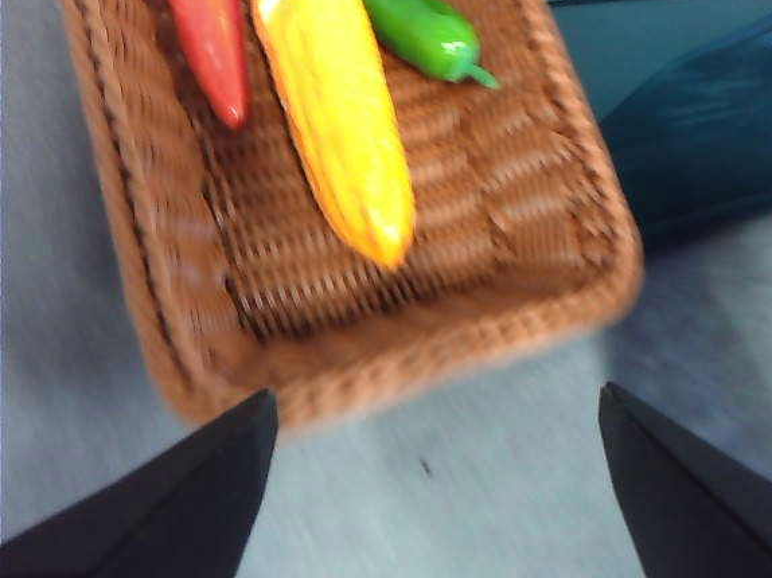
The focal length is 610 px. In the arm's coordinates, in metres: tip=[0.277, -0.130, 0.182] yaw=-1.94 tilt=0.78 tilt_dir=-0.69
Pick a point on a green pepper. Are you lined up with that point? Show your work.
Green pepper: pixel (417, 26)
Spot straight below the gripper: (337, 452)
Error right in the picture ≈ 0.021 m
Error up in the picture ≈ 0.189 m
Picture right, in the arm's axes = (cos(yaw), sin(yaw)) = (cos(-1.94), sin(-1.94)) = (-0.361, -0.933)
Picture up, in the arm's axes = (-sin(yaw), cos(yaw)) = (0.933, -0.361)
Move = error right × picture right + error up × picture up = 0.021 × (-0.361, -0.933) + 0.189 × (0.933, -0.361) = (0.169, -0.088) m
New position = tip + move = (0.277, -0.130) + (0.169, -0.088) = (0.446, -0.218) m
Length of the move = √(0.169² + (-0.088)²) = 0.191 m
Lined up (within 0.02 m)? 0.191 ≥ 0.02, so no
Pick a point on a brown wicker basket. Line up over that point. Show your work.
Brown wicker basket: pixel (246, 295)
Spot straight below the gripper: (337, 452)
Error right in the picture ≈ -0.043 m
Error up in the picture ≈ 0.063 m
Picture right, in the arm's axes = (cos(yaw), sin(yaw)) = (cos(-1.94), sin(-1.94)) = (-0.361, -0.933)
Picture up, in the arm's axes = (-sin(yaw), cos(yaw)) = (0.933, -0.361)
Move = error right × picture right + error up × picture up = -0.043 × (-0.361, -0.933) + 0.063 × (0.933, -0.361) = (0.074, 0.017) m
New position = tip + move = (0.277, -0.130) + (0.074, 0.017) = (0.351, -0.113) m
Length of the move = √(0.074² + 0.017²) = 0.076 m
Lined up to begin with (within 0.02 m)? 0.076 ≥ 0.02, so no
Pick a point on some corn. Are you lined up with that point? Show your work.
Corn: pixel (312, 26)
Spot straight below the gripper: (337, 452)
Error right in the picture ≈ -0.027 m
Error up in the picture ≈ 0.165 m
Picture right, in the arm's axes = (cos(yaw), sin(yaw)) = (cos(-1.94), sin(-1.94)) = (-0.361, -0.933)
Picture up, in the arm's axes = (-sin(yaw), cos(yaw)) = (0.933, -0.361)
Move = error right × picture right + error up × picture up = -0.027 × (-0.361, -0.933) + 0.165 × (0.933, -0.361) = (0.164, -0.034) m
New position = tip + move = (0.277, -0.130) + (0.164, -0.034) = (0.441, -0.164) m
Length of the move = √(0.164² + (-0.034)²) = 0.167 m
Lined up (within 0.02 m)? 0.167 ≥ 0.02, so no
